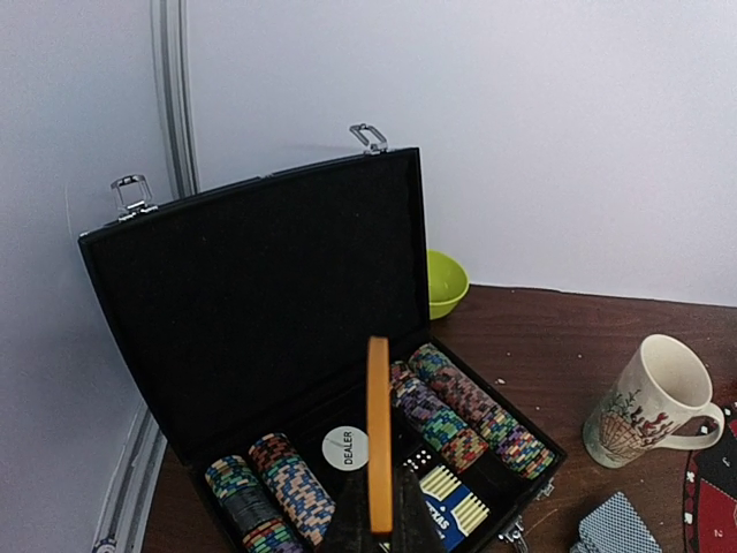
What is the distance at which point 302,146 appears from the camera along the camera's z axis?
1.472ft

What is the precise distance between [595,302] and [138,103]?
0.701m

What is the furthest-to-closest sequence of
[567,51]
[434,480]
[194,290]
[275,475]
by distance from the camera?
[567,51] → [434,480] → [275,475] → [194,290]

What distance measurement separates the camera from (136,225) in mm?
217

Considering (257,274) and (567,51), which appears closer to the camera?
(257,274)

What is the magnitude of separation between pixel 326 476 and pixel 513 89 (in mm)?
463

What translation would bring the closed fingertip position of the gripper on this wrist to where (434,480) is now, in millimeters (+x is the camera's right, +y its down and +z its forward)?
(48, 117, 215)

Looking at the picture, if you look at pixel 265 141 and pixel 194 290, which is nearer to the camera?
pixel 194 290

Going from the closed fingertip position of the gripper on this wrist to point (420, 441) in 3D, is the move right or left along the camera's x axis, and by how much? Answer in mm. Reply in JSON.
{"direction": "right", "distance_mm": 38}

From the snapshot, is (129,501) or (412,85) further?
(412,85)

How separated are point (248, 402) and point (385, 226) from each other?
8.08 inches

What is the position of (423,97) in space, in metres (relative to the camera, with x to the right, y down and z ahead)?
(0.051, -0.221, 0.412)

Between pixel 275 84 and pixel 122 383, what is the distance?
1.244 feet

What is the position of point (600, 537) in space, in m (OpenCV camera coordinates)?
(0.206, 0.232, 0.269)

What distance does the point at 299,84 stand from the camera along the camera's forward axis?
1.310 ft

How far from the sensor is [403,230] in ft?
1.257

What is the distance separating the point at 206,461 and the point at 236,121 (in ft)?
1.238

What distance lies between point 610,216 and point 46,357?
69.6 cm

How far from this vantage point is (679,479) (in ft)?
1.096

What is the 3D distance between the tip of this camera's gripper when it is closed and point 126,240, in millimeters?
222

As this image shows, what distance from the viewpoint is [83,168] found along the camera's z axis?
0.264 m

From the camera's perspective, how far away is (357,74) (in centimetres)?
39.4

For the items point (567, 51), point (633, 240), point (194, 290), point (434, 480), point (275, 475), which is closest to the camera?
point (194, 290)

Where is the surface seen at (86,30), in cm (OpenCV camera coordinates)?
(-24.9, -21.9, 21.4)

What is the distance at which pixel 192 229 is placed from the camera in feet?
0.808

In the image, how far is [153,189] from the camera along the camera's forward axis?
1.321 ft

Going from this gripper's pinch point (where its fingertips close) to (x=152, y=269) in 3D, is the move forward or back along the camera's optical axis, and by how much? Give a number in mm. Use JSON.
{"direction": "forward", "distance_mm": 140}
